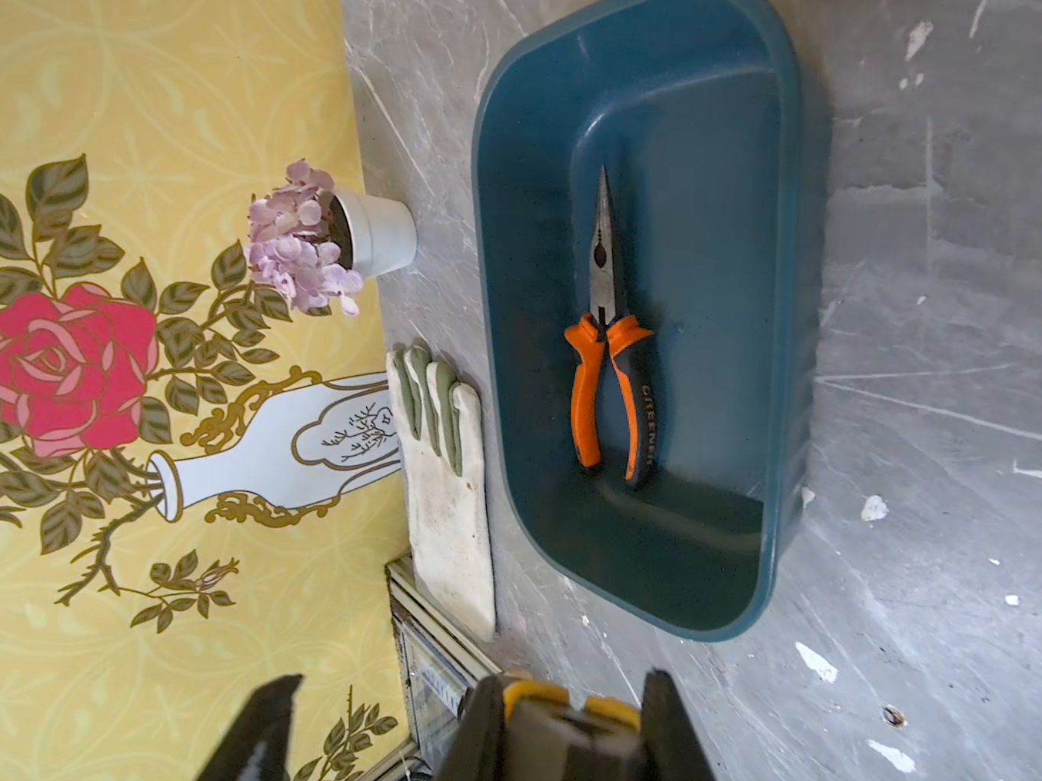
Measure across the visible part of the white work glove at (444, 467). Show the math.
True size: about 25.9 cm
Opposite edges: (428, 345), (467, 629)
Size in pixels = sqrt((467 - 428)^2 + (629 - 345)^2) = 287 px
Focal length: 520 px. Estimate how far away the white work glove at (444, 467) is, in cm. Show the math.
Depth = focal length * true size / size in pixels = 520 * 25.9 / 287 = 46.9 cm
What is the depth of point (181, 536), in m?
0.484
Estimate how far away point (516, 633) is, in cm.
47.1
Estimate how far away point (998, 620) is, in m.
0.206
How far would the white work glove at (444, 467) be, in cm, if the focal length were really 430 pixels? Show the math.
Depth = focal length * true size / size in pixels = 430 * 25.9 / 287 = 38.8 cm
